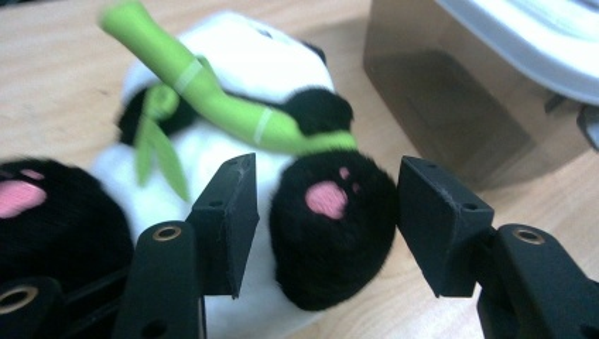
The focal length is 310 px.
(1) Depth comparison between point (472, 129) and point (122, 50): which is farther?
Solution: point (122, 50)
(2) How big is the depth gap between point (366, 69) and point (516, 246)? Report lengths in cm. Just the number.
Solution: 27.4
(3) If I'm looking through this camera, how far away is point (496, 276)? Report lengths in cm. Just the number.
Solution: 6.6
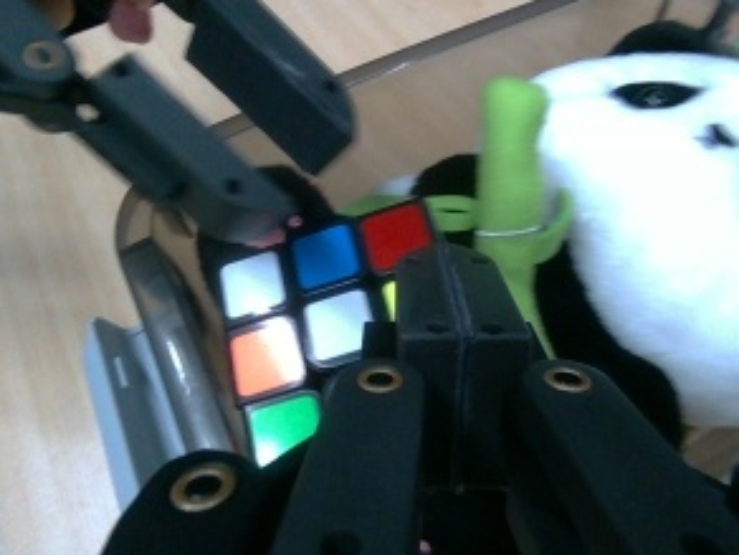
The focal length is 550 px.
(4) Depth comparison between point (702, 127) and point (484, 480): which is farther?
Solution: point (702, 127)
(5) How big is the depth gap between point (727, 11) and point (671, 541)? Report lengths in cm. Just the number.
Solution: 14.9
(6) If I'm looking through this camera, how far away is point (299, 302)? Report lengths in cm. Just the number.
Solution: 10.8
